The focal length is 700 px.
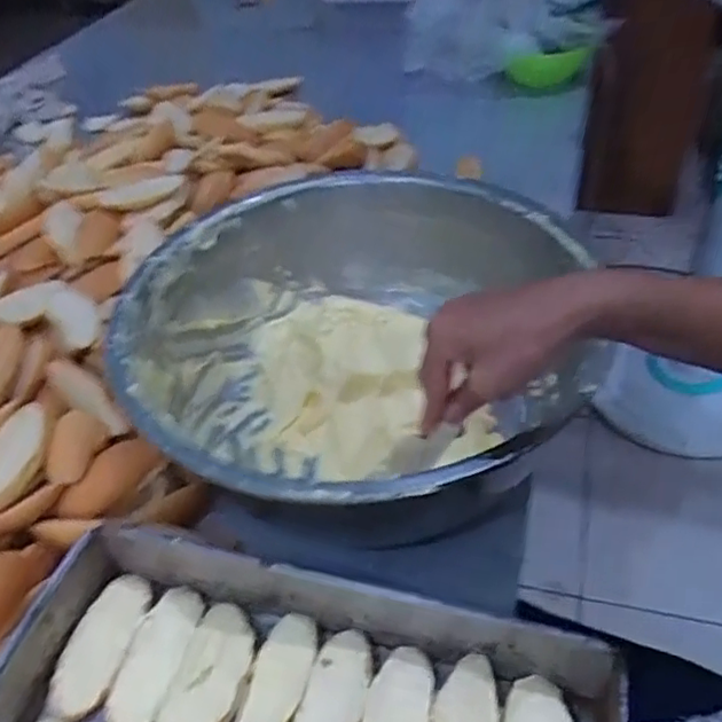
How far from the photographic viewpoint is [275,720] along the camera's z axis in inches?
17.23

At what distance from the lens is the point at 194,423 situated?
63.1 cm

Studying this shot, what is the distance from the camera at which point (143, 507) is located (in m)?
0.56

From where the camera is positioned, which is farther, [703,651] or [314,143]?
[703,651]

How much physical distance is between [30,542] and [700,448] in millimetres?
1181

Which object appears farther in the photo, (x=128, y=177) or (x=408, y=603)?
(x=128, y=177)

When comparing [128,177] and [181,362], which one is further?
[128,177]

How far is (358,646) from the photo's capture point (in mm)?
468

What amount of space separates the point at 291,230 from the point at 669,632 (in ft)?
2.96

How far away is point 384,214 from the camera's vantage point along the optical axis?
0.70 m

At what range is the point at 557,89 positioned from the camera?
4.574ft

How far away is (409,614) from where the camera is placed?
44.8 centimetres

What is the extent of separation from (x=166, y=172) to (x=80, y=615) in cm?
43.2

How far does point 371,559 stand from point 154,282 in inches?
11.68

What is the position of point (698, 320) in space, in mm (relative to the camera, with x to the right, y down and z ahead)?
(191, -23, 398)

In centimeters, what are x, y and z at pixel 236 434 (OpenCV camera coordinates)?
(-11.3, 6.7, 63.8)

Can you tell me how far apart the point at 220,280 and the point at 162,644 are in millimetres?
337

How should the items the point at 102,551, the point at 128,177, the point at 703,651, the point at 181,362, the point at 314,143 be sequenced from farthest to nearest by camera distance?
the point at 703,651
the point at 314,143
the point at 128,177
the point at 181,362
the point at 102,551

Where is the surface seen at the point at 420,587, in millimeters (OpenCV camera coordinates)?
(45, 171, 532)

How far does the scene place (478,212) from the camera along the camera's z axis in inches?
26.49

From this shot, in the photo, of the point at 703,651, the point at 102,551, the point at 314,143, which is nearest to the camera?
the point at 102,551

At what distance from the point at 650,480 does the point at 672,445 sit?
0.337 ft

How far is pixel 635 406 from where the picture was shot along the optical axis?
1.26m
